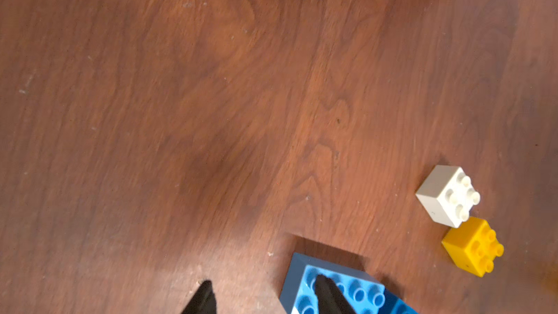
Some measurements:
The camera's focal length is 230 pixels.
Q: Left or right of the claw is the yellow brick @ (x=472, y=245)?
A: right
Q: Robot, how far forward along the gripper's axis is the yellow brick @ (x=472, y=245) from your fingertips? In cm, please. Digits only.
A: 6.7
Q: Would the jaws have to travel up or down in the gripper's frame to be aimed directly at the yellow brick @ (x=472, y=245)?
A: down
